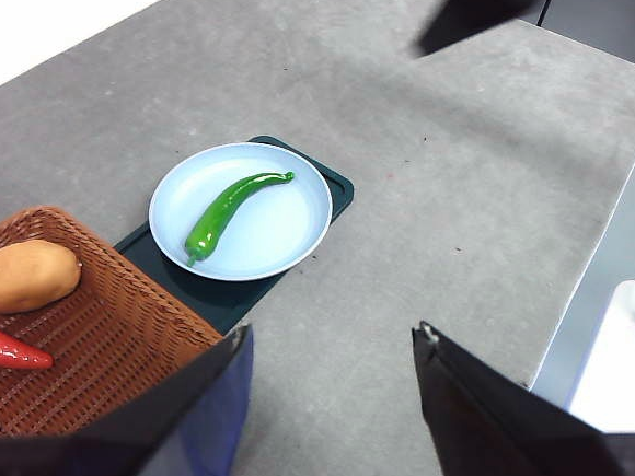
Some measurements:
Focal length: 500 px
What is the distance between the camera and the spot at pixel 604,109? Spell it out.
twenty-nine inches
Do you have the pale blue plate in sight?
yes
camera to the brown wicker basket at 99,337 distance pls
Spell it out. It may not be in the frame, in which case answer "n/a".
nineteen inches
